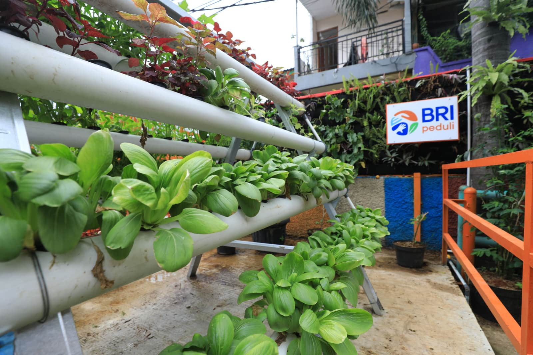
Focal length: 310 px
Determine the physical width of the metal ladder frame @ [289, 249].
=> 1.33 metres
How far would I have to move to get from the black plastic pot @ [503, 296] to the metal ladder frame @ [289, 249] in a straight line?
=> 1.43 metres
